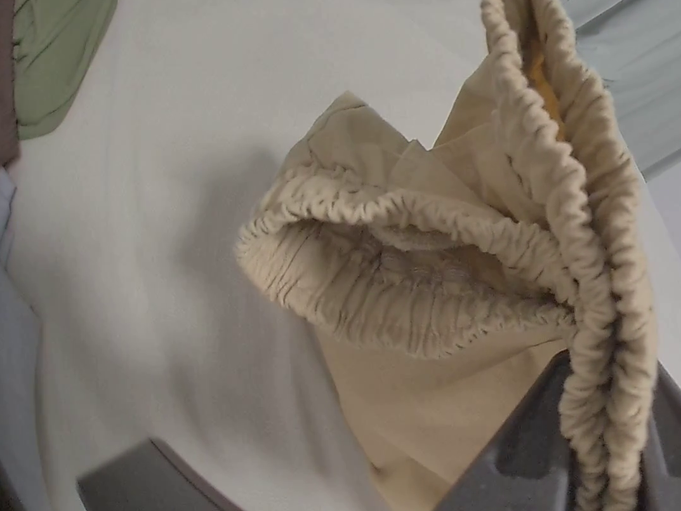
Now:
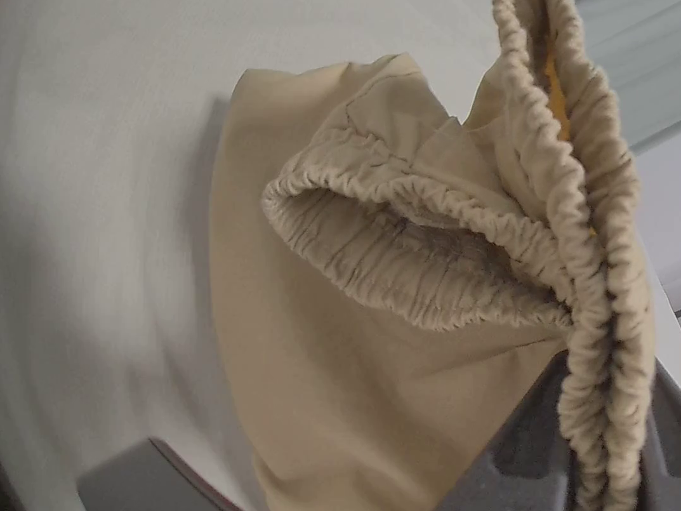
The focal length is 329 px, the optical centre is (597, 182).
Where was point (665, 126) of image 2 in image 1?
out of view
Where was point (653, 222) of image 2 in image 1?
out of view
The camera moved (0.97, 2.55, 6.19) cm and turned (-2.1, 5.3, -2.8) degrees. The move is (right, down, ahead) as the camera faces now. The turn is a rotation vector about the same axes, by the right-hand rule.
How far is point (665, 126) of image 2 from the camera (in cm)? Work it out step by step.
Same point in image 1: out of view, so can't triangulate
Depth ≈ 209.3 cm
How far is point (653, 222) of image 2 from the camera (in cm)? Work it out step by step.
Same point in image 1: out of view, so can't triangulate
Depth ≈ 209.8 cm
